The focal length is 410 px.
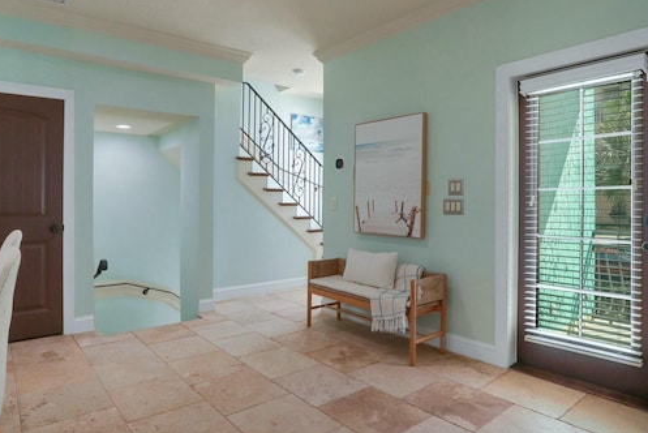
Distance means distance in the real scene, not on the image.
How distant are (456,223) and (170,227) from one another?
4.77 metres

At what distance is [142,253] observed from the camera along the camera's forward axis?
6.68m

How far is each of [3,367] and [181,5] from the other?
10.2 ft

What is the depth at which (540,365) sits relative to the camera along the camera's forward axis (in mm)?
3142

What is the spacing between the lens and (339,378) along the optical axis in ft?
9.55

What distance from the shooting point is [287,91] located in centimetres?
643

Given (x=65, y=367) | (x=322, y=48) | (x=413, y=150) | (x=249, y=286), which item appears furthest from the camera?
(x=249, y=286)

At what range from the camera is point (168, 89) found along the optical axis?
4.28 meters

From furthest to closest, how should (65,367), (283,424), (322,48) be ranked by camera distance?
(322,48), (65,367), (283,424)

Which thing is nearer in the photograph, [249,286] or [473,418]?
[473,418]

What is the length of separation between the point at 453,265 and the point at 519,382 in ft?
3.09

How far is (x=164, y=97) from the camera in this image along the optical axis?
14.0 feet

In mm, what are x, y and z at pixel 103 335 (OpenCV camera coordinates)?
(-2048, 1105, 3701)

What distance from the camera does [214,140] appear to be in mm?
4890

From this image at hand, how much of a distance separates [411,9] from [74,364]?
155 inches

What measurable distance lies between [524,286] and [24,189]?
422cm

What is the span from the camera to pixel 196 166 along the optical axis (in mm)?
4591

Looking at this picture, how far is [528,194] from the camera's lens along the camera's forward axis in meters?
3.17

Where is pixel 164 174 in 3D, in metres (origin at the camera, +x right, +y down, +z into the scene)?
(-2.61, -0.70, 6.52)

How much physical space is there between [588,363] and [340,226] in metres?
2.36

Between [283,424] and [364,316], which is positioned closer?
[283,424]

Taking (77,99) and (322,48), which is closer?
(77,99)

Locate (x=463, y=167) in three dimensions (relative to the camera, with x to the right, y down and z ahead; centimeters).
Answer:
(111, -40, 338)
